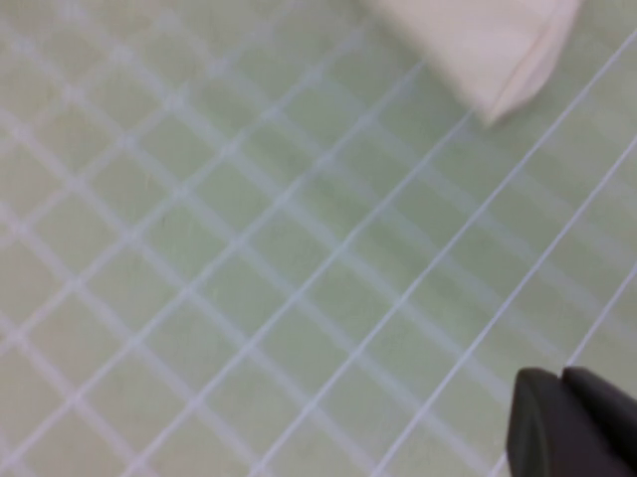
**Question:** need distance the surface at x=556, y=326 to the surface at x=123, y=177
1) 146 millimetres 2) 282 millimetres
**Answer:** 2)

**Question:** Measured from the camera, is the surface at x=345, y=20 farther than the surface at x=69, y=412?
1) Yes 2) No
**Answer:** 1)

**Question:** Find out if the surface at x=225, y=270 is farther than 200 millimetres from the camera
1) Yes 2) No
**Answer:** 1)

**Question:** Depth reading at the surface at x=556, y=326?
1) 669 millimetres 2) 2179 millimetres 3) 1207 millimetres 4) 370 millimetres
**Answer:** 4)

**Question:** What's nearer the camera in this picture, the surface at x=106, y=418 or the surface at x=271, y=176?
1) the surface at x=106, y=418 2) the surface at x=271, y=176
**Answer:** 1)

